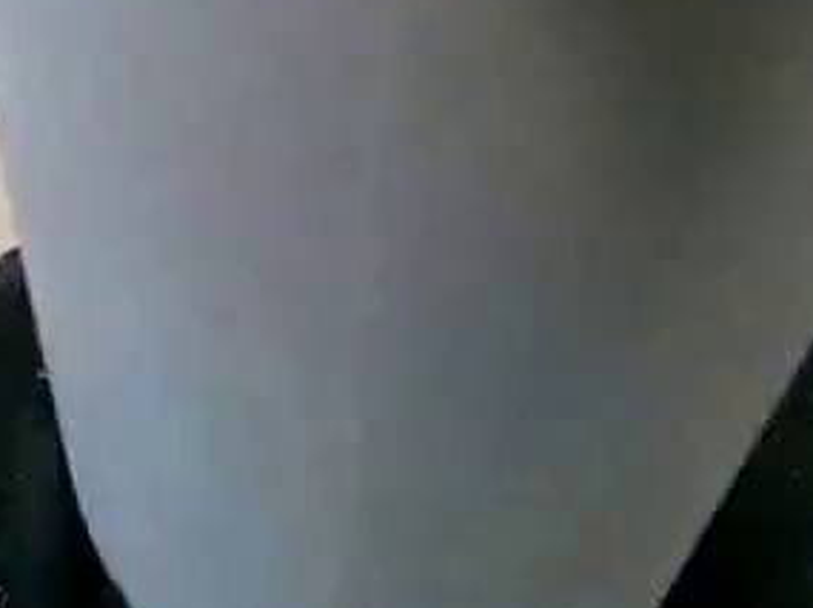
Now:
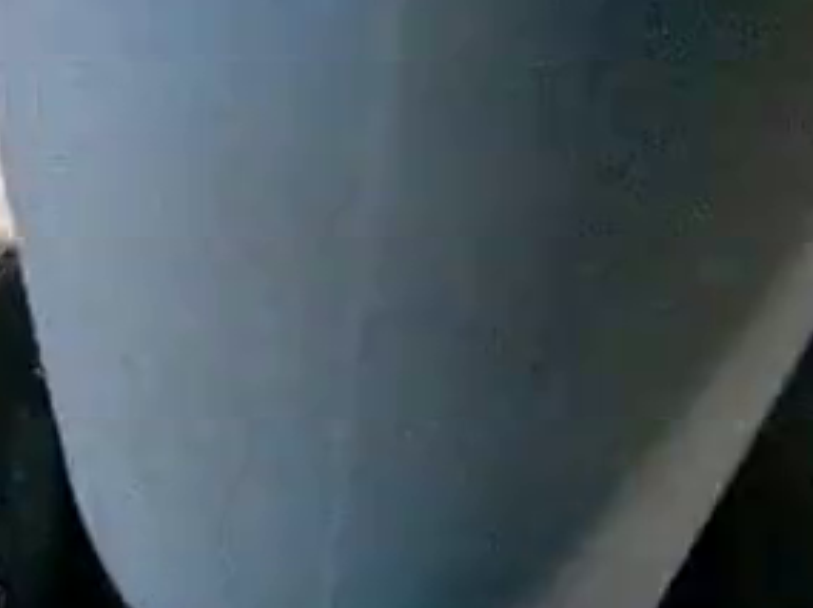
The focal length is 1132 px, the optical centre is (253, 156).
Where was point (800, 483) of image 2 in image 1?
on the gripper
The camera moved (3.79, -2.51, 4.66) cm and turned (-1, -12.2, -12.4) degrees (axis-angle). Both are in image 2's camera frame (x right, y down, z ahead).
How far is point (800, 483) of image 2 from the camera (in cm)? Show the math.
Same point in image 1: it moves with the camera, so can't triangulate
Estimated depth ≈ 7.0 cm
